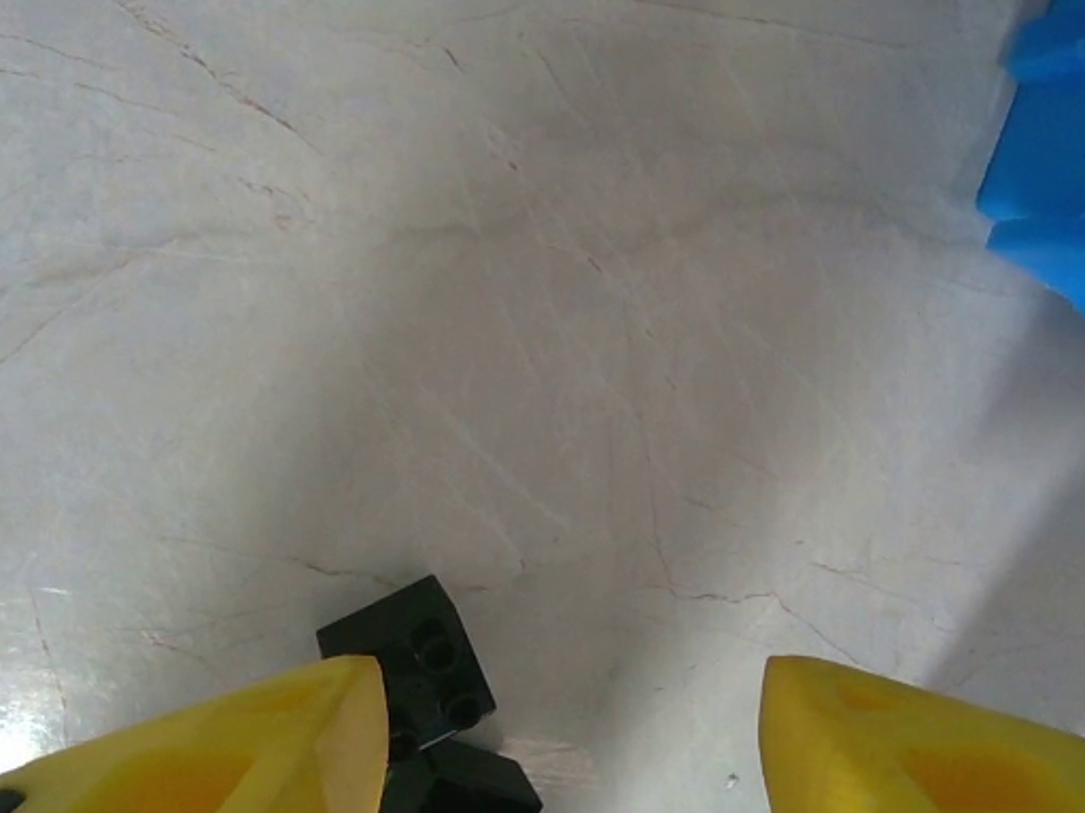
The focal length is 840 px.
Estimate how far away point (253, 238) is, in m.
0.181
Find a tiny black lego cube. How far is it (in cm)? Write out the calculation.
Pixel: (438, 693)
Edge pixels: (374, 603), (441, 737)
Apparent size = sqrt((441 - 374)^2 + (737 - 603)^2) = 150 px
Physical size ≈ 3.5 cm
Depth = focal length * physical size / apparent size = 840 * 3.5 / 150 = 19.6 cm
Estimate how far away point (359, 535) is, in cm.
20.1
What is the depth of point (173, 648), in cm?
18.8
